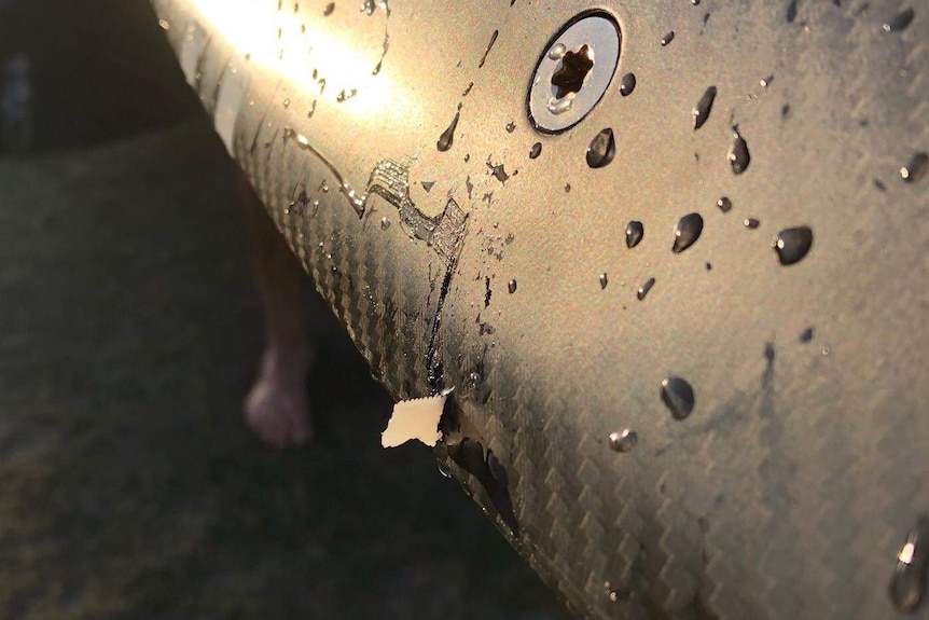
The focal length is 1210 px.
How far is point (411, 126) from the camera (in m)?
0.119
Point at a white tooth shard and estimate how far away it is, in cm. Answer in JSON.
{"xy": [414, 422], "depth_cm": 11.1}
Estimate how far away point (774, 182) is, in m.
0.094
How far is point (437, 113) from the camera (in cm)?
11.7
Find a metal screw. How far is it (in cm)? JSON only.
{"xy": [573, 72], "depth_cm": 10.8}
